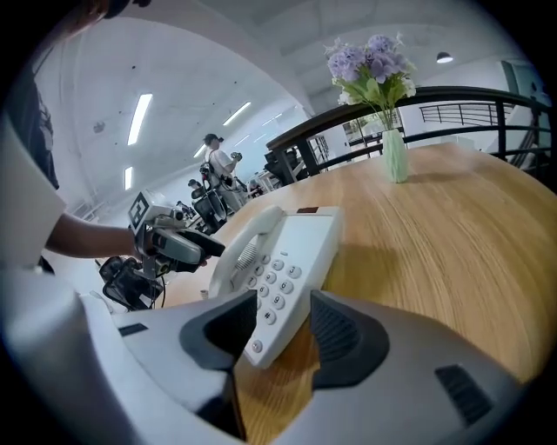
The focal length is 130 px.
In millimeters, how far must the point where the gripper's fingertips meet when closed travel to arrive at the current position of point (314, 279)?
49

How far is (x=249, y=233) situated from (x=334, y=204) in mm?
222

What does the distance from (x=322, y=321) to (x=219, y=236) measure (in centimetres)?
58.8

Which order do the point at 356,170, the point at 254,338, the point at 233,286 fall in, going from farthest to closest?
1. the point at 356,170
2. the point at 233,286
3. the point at 254,338

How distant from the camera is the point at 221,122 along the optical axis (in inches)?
147.46

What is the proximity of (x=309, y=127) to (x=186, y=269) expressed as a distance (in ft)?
2.39

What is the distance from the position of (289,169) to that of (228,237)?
522 mm

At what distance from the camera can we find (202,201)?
82.11 inches

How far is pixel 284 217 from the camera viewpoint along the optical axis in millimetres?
222

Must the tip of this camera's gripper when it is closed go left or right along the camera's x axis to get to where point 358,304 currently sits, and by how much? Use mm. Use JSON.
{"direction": "right", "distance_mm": 54}

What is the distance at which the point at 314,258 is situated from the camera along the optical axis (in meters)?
0.14

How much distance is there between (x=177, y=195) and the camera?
4.22 metres

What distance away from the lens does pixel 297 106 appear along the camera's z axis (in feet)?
11.65

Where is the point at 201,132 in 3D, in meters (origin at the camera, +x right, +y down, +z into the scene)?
(-2.935, -3.452, 3.876)

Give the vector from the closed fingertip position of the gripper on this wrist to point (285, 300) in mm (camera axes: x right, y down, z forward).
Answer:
(12, 26, 20)

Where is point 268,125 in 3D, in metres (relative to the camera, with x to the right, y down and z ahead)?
(-0.422, -3.611, 4.098)

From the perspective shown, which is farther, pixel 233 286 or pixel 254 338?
pixel 233 286

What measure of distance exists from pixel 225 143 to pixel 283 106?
2.61 metres

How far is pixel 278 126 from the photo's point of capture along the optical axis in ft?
13.46

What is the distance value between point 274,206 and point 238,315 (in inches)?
7.51

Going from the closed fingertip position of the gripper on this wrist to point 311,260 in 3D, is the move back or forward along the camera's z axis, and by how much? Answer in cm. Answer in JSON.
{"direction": "forward", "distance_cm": 3.2}

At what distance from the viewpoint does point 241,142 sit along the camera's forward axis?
457.2 cm

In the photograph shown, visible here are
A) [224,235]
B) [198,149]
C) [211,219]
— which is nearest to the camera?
[224,235]

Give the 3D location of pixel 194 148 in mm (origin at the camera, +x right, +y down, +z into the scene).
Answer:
(-3539, -3175, 4415)

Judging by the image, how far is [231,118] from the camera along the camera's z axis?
3.38m

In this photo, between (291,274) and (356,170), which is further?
(356,170)

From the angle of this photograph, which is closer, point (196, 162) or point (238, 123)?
point (238, 123)
